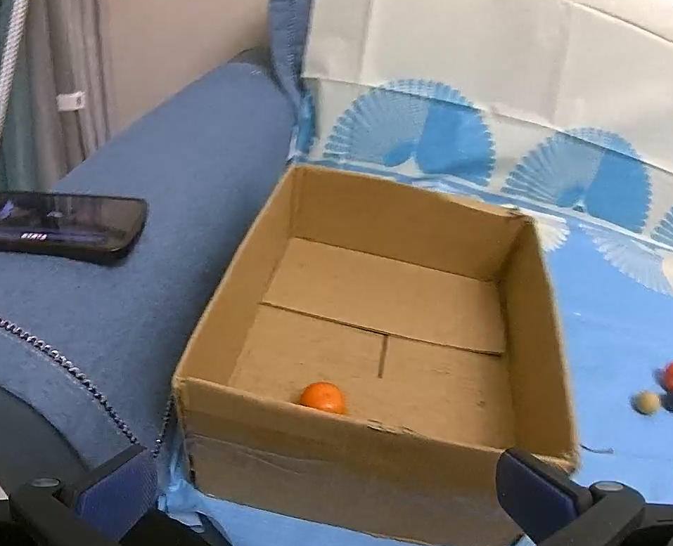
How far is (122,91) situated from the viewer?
1.060 metres

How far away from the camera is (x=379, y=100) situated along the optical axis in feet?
2.559

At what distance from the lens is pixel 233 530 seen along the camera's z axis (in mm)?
368

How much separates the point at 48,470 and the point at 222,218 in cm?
29.4

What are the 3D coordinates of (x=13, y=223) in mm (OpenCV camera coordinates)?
(-262, -47, 367)

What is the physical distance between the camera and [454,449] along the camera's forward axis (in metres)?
0.308

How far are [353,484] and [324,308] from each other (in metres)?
0.232

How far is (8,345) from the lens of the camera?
290 mm

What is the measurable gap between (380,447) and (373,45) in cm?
63.4

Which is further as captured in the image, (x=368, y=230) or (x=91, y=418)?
(x=368, y=230)

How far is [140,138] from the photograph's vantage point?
0.545m

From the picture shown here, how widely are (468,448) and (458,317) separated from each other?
0.268 m

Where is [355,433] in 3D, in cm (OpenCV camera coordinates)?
(1.2, 10.0, 31.6)

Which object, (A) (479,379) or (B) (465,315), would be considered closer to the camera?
(A) (479,379)

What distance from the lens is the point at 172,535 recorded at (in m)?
0.345

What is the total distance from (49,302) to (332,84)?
0.580 m

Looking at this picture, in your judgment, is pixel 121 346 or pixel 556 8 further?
pixel 556 8

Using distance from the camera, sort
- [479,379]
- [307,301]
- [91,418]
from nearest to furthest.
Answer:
[91,418], [479,379], [307,301]

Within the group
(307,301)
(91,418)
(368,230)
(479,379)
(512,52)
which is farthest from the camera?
(512,52)

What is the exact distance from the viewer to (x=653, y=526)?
0.077 meters

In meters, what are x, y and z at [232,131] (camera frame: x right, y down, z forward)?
(-0.126, -0.175, 0.618)

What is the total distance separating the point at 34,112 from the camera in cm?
78.6

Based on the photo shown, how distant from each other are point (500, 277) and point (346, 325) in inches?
8.22
